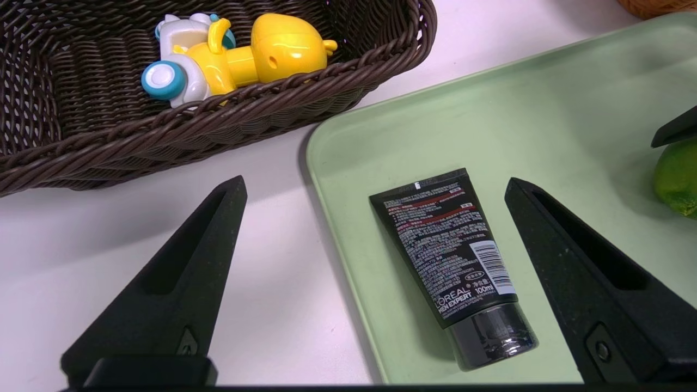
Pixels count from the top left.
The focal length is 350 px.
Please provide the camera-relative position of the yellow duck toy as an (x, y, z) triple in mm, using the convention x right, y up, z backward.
(-39, 97, -230)
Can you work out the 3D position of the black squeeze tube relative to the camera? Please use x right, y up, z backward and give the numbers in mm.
(58, -8, -250)
